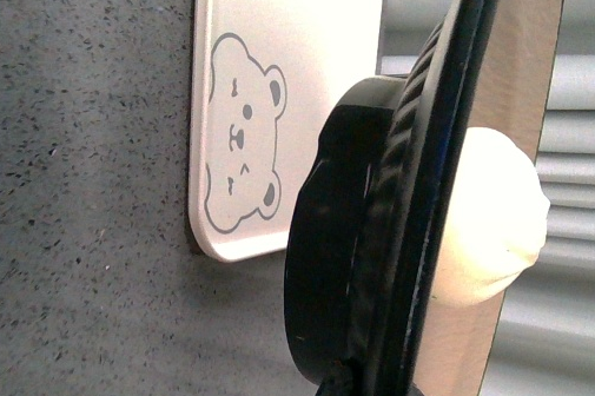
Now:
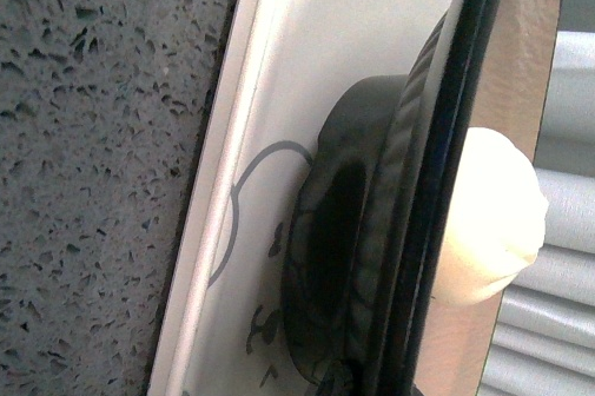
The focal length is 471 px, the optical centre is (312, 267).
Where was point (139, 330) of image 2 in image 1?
[180, 125]
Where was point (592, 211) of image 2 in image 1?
hidden
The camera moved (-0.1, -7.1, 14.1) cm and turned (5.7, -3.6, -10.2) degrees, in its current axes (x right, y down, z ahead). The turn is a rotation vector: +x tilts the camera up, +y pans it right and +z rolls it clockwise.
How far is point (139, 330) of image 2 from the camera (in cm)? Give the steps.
In image 1: (180, 125)
Lens distortion: small
With the camera's turn undone = (180, 125) rotated by (-5.7, 3.6, 10.2) degrees = (236, 159)
Parallax in y = 159 - 330 = -171 px
Pixels from centre = 159 - 267 = -108 px
Depth = (focal length × move down - pixels from centre × move ahead) / parallax = (471 × (-7.1) - (-108) × 14.1) / (-171) = (-3344.1 - (-1522.8)) / (-171) = -1821.3 / (-171) = 10.7 cm
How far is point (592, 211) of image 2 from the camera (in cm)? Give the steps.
In image 1: hidden, so can't triangulate
Depth by eye ≈ 35.0 cm
